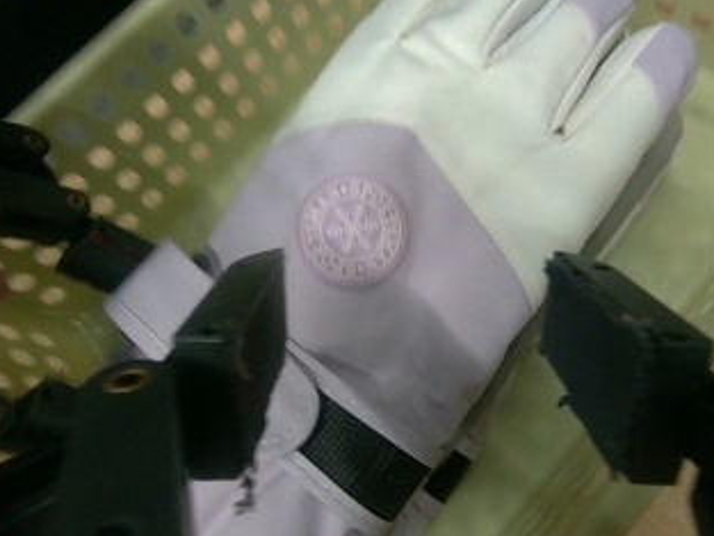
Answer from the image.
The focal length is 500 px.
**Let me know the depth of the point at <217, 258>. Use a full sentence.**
Looking through the camera, the point at <217, 258> is about 142 millimeters away.

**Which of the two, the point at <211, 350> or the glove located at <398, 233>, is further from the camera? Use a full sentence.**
In this photo, of the point at <211, 350> and the glove located at <398, 233>, the more distant one is the glove located at <398, 233>.

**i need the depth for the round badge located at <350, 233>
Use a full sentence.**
Along the camera's viewing axis, the round badge located at <350, 233> is 115 millimeters out.

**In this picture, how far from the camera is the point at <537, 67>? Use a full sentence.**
The distance between the lens and the point at <537, 67> is 138 millimeters.

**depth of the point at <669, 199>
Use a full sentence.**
The point at <669, 199> has a depth from the camera of 186 millimeters.

